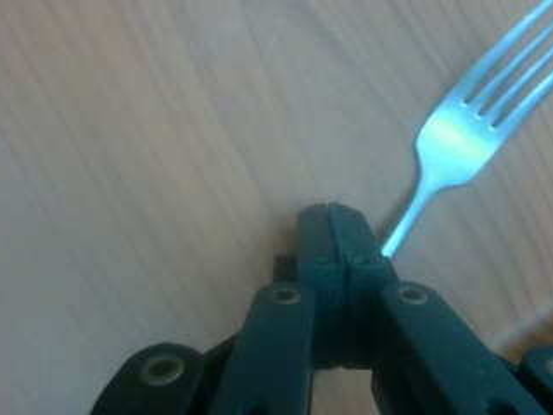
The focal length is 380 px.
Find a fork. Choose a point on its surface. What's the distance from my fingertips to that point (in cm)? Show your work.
Where the fingertips would meet: at (322, 229), depth ≈ 11.2 cm
Fork: at (477, 116), depth ≈ 12.3 cm
Forward = object depth − fingertip depth = 12.3 − 11.2 = 1.1 cm
Right of the fingertips ≈ 5.2 cm
Down from the fingertips ≈ -3.6 cm
Distance = √(forward² + right² + down²) = √(1.1² + 5.2² + (-3.6)²) = 6.4 cm
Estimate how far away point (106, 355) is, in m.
0.11
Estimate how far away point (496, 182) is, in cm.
12.4
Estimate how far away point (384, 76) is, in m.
0.12
